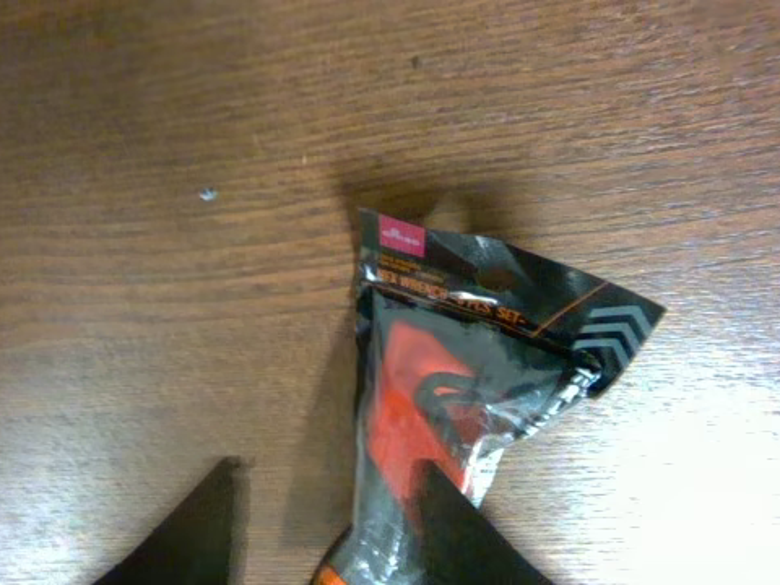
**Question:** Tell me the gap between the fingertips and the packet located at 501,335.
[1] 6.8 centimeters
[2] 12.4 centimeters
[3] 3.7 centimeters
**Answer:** 1

